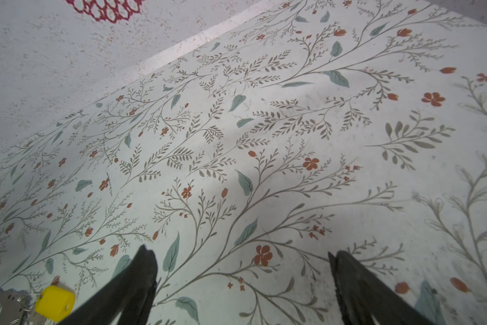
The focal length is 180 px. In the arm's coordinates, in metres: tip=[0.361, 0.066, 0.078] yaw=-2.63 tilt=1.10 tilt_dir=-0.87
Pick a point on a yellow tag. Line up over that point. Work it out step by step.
Yellow tag: pixel (56, 301)
Spot straight below the gripper: (272, 271)
Offset right in the picture ≈ -0.227 m
Offset up in the picture ≈ -0.020 m
Picture right, in the arm's axes = (cos(yaw), sin(yaw)) = (cos(-2.63), sin(-2.63)) = (-0.872, -0.490)
Picture up, in the arm's axes = (-sin(yaw), cos(yaw)) = (0.490, -0.872)
Move = offset right × picture right + offset up × picture up = -0.227 × (-0.872, -0.490) + (-0.020) × (0.490, -0.872) = (0.188, 0.129) m
Target = tip + move = (0.361, 0.066) + (0.188, 0.129) = (0.549, 0.195) m
Length of the move = √(0.188² + 0.129²) = 0.228 m
Lined up already (within 0.02 m)? 0.228 ≥ 0.02, so no
